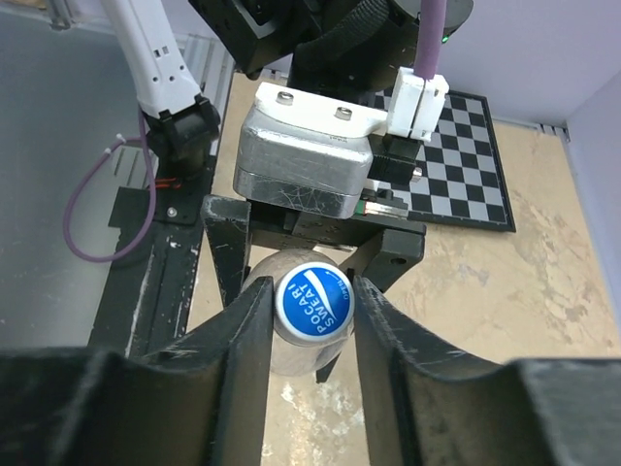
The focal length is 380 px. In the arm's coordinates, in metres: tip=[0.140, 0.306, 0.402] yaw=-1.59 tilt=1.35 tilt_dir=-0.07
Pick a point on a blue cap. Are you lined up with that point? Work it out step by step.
Blue cap: at (313, 293)
Going straight down, the gripper lands at: (314, 284)
Error right in the image ≈ -0.003 m
Error up in the image ≈ -0.007 m
Image right, in the arm's axes = (cos(yaw), sin(yaw)) = (cos(-1.59), sin(-1.59)) = (-0.019, -1.000)
Image up, in the arm's axes = (-sin(yaw), cos(yaw)) = (1.000, -0.019)
Move = error right · image right + error up · image up = -0.003 · (-0.019, -1.000) + (-0.007) · (1.000, -0.019) = (-0.007, 0.003) m
New position = tip + move = (0.140, 0.306) + (-0.007, 0.003) = (0.133, 0.309) m
Length of the move = √((-0.007)² + 0.003²) = 0.008 m
Lined up (within 0.02 m)? 0.008 < 0.02, so yes
